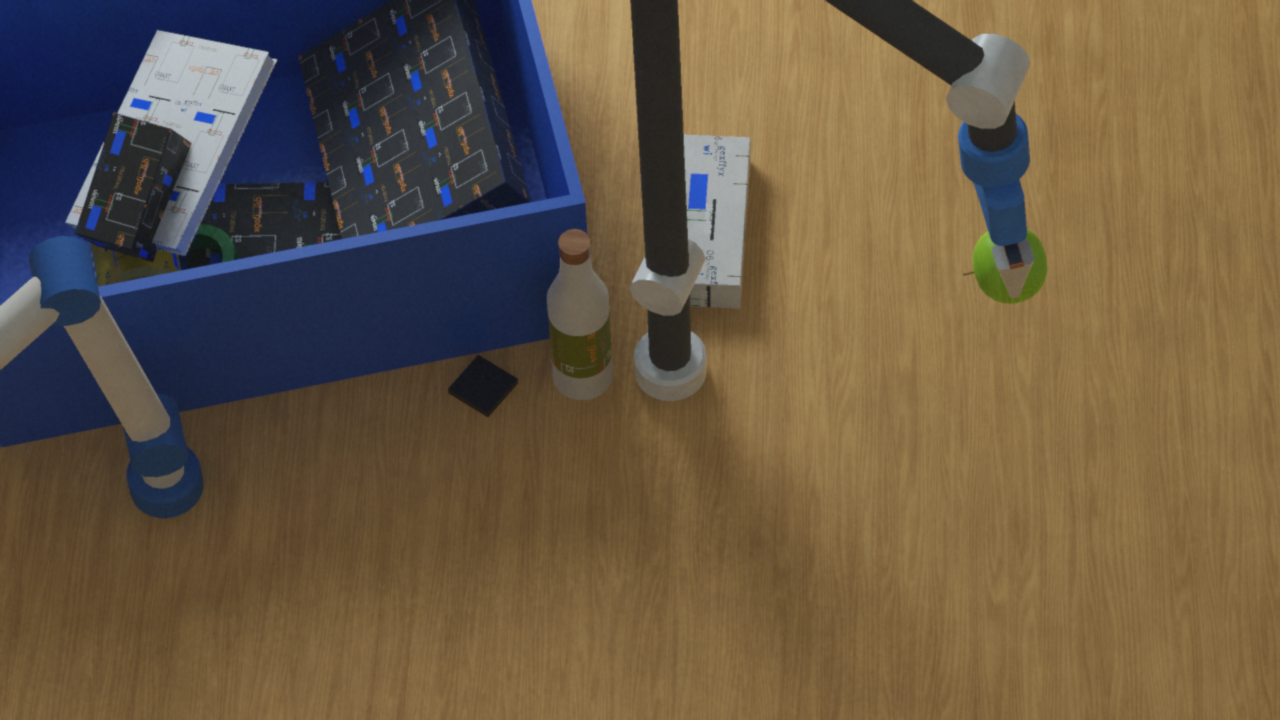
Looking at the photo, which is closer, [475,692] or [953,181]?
[475,692]

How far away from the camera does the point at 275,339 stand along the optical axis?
3737 mm

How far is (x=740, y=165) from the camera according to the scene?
12.811 ft

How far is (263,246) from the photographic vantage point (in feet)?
12.787

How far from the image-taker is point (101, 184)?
12.137 feet

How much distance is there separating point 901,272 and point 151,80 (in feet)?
2.556

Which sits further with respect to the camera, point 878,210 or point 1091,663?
point 878,210

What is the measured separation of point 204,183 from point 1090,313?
2.933 ft

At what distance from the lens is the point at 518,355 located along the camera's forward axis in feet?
12.575

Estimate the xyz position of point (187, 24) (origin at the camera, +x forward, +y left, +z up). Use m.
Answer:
(3.924, 0.464, 0.344)

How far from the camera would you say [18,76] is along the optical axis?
3932 millimetres

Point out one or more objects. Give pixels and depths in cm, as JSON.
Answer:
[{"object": "bottle", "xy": [579, 322], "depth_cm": 368.6}, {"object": "tile", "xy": [483, 386], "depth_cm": 380.3}]

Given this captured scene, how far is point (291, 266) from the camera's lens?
3643 mm

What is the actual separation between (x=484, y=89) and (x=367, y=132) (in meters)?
0.135

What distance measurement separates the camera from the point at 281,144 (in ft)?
13.058

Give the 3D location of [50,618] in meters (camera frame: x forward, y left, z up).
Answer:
(3.679, 0.567, -0.249)

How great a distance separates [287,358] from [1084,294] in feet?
2.635
